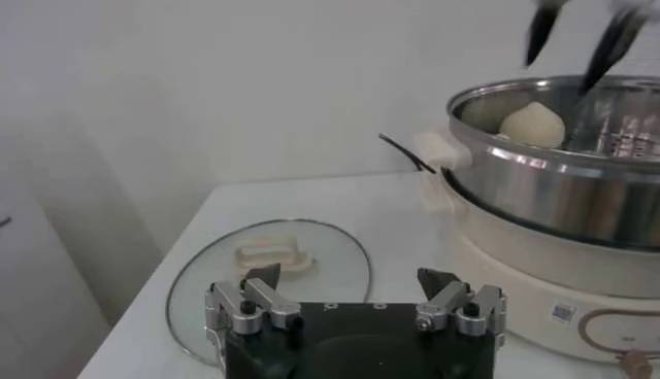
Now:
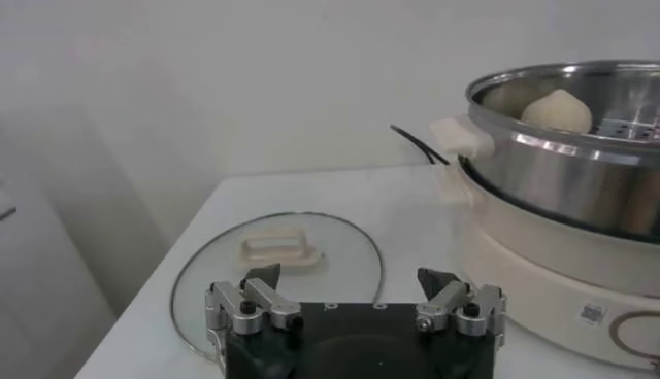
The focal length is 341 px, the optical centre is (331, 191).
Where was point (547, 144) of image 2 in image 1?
[519, 158]
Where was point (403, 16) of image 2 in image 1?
[390, 30]
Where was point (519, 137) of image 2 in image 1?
[494, 151]
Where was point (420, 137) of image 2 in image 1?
[406, 146]
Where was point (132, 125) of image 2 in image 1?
[125, 134]
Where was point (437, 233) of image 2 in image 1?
[424, 238]
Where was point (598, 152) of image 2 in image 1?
[565, 166]
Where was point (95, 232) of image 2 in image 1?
[87, 239]
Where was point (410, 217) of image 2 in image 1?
[398, 223]
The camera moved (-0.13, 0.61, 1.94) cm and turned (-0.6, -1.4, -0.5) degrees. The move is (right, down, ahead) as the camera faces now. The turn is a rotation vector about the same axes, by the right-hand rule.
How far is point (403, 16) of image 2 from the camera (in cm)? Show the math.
In image 1: (390, 30)
Lens distortion: small
Corrected for the turn = (390, 30) rotated by (0.6, 1.4, 0.5) degrees = (400, 25)
Parallax in y = 25 - 16 = 9 px, too small to triangulate
Depth by eye ~ 57.3 cm
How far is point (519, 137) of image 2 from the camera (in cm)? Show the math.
In image 1: (494, 151)
Lens distortion: small
Corrected for the turn = (494, 151) rotated by (0.6, 1.4, 0.5) degrees = (505, 148)
Parallax in x = 505 - 519 = -14 px
Pixels from centre = 505 - 331 = 174 px
Depth = (focal length * move right - pixels from centre * move ahead) / parallax = (341 * (-0.13) - 174 * 1.94) / (-14) = (-44.33 - 337.56) / (-14) = -381.89 / (-14) = 27.3 cm
